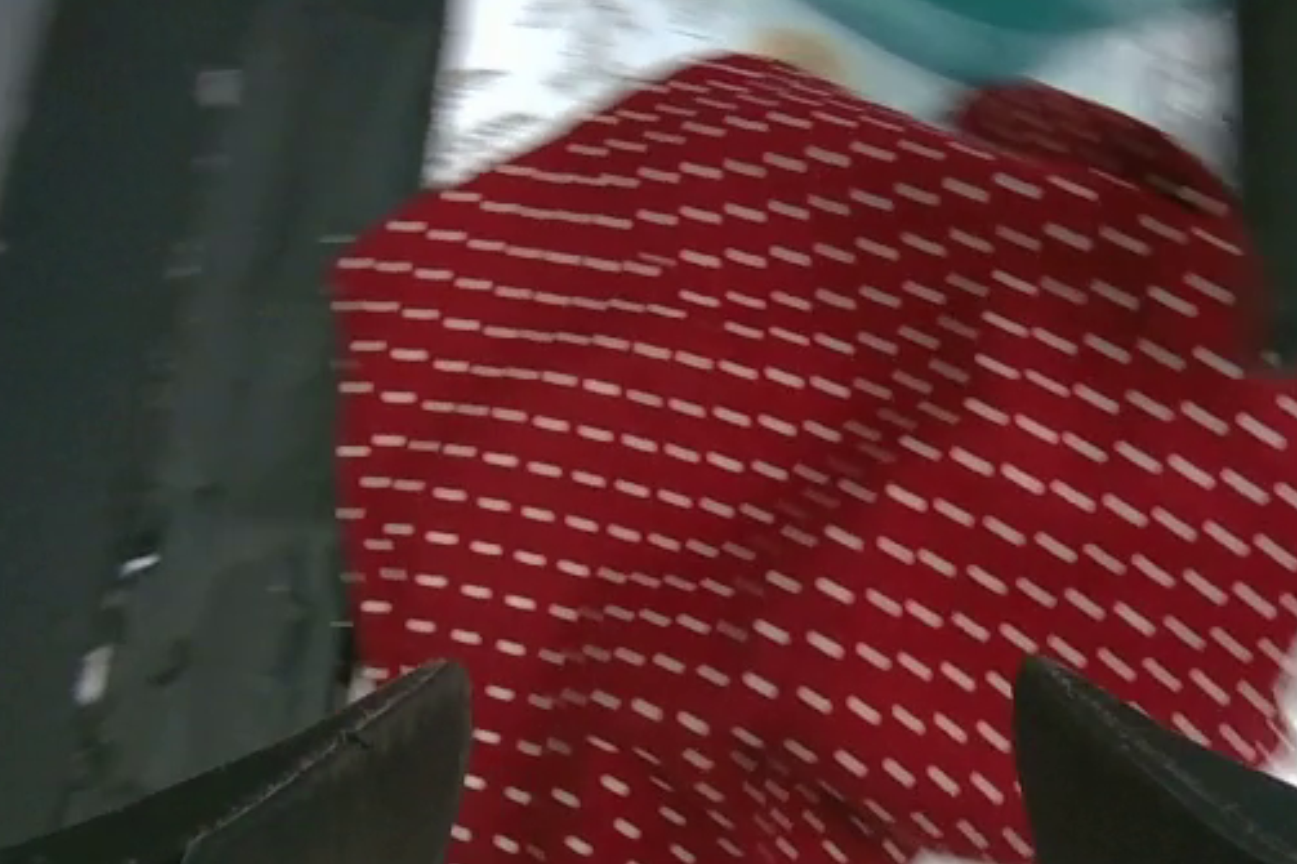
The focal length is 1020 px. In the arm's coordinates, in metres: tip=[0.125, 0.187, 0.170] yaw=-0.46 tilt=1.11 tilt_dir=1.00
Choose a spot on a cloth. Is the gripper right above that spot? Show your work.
Cloth: pixel (780, 403)
Where the gripper would land: (649, 732)
Offset right in the picture ≈ 0.035 m
Offset up in the picture ≈ 0.092 m
Picture right, in the arm's axes = (cos(yaw), sin(yaw)) = (cos(-0.46), sin(-0.46)) = (0.896, -0.444)
Picture up, in the arm's axes = (-sin(yaw), cos(yaw)) = (0.444, 0.896)
Move = offset right × picture right + offset up × picture up = 0.035 × (0.896, -0.444) + 0.092 × (0.444, 0.896) = (0.072, 0.067) m
New position = tip + move = (0.125, 0.187) + (0.072, 0.067) = (0.197, 0.254) m
Length of the move = √(0.072² + 0.067²) = 0.098 m
Lined up (within 0.02 m)? 0.098 ≥ 0.02, so no
